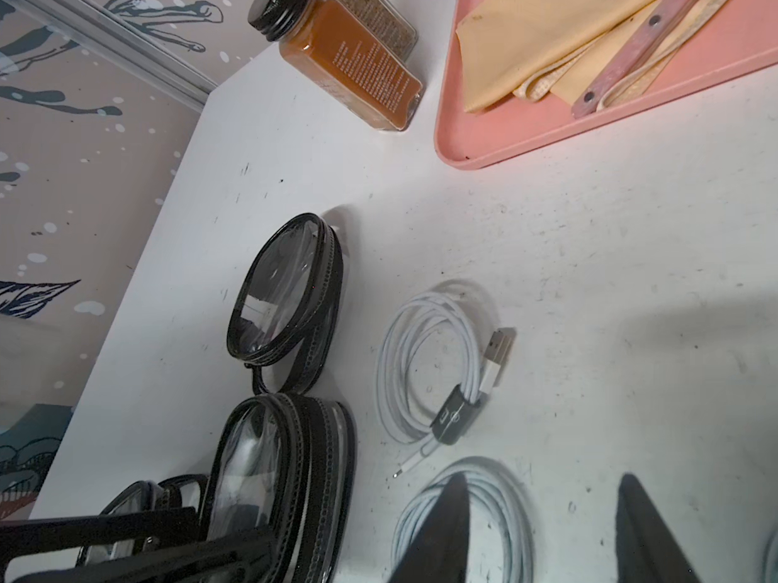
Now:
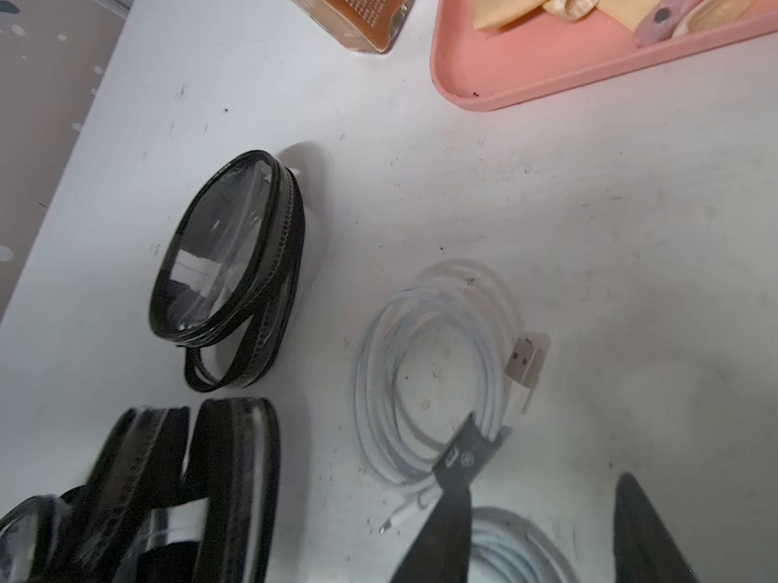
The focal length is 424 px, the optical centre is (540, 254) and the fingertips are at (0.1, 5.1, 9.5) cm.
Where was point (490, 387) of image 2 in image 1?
[471, 366]
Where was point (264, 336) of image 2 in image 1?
[313, 353]
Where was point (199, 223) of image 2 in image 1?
[262, 274]
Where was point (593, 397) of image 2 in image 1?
[545, 367]
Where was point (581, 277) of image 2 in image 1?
[538, 284]
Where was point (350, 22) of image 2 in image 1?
[377, 110]
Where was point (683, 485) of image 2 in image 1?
[602, 422]
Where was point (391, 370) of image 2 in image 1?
[404, 366]
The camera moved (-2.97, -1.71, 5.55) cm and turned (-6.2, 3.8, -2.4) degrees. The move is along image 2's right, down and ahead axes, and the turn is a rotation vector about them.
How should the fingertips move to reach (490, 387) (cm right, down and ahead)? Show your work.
Match in image 1: (471, 366)
Lens distortion: small
Without the rotation = (471, 366) rotated by (6.2, -3.8, 2.4) degrees = (440, 316)
Disparity in y = 316 − 387 = -71 px
Pixels from centre = 316 − 254 = 62 px
Depth = (focal length × move down − pixels from centre × move ahead) ÷ disparity = (424 × (-1.71) − 62 × 5.55) ÷ (-71) = (-725.04 − 344.1) ÷ (-71) = -1069.14 ÷ (-71) = 15.1 cm
Right of the camera ≈ -1.8 cm
Down from the camera ≈ 4.4 cm
From the fingertips = (right, down, depth) − fingertips = (-1.8, 4.4, 15.1) − (0.1, 5.1, 9.5) = (-1.9, -0.7, 5.6) cm
If I closed now, would that point be between the fingertips? no
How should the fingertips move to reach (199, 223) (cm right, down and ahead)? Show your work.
Match in image 1: (262, 274)
Lens distortion: small
Without the rotation = (262, 274) rotated by (6.2, -3.8, 2.4) degrees = (220, 215)
Disparity in x = 220 − 199 = 21 px
Pixels from centre = 220 − 540 = -320 px
Depth = (focal length × move right − pixels from centre × move ahead) ÷ disparity = (424 × (-2.97) − (-320) × 5.55) ÷ 21 = (-1259.28 − (-1776)) ÷ 21 = 516.72 ÷ 21 = 24.6 cm
Right of the camera = (x − centre x) × depth ÷ focal length = (199 − 540) × 24.6 ÷ 424 = -19.8 cm
Down from the camera = (y − centre y) × depth ÷ focal length = (223 − 254) × 24.6 ÷ 424 = -1.8 cm
From the fingertips = (right, down, depth) − fingertips = (-19.8, -1.8, 24.6) − (0.1, 5.1, 9.5) = (-19.9, -6.9, 15.1) cm
If I closed now, would that point be between the fingertips? no
